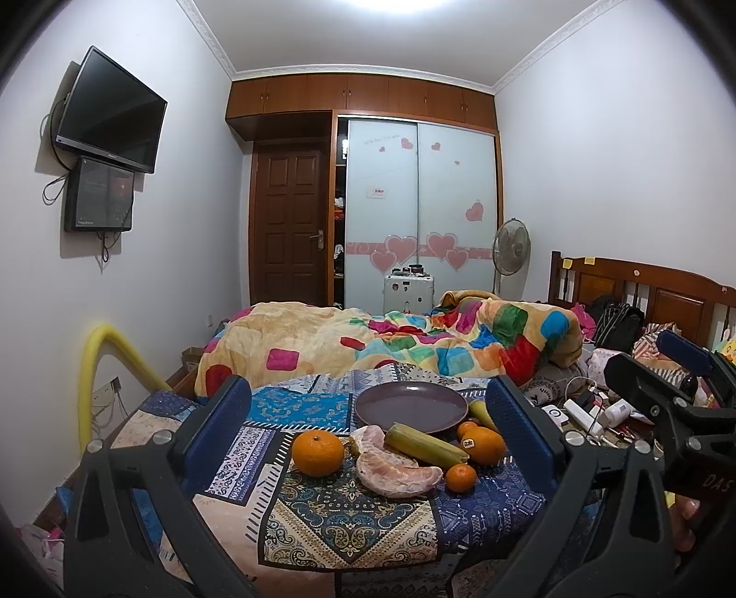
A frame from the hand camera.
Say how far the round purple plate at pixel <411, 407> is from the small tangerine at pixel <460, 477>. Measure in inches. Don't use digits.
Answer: eight inches
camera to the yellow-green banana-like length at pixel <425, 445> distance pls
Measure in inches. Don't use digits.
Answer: thirteen inches
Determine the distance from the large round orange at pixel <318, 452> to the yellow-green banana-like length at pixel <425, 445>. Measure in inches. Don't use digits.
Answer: five inches
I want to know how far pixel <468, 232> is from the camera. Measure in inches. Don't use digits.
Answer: ninety-three inches
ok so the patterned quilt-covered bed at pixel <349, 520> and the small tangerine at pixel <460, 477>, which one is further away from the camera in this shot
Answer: the small tangerine
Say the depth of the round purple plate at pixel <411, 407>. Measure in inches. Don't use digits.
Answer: nineteen inches
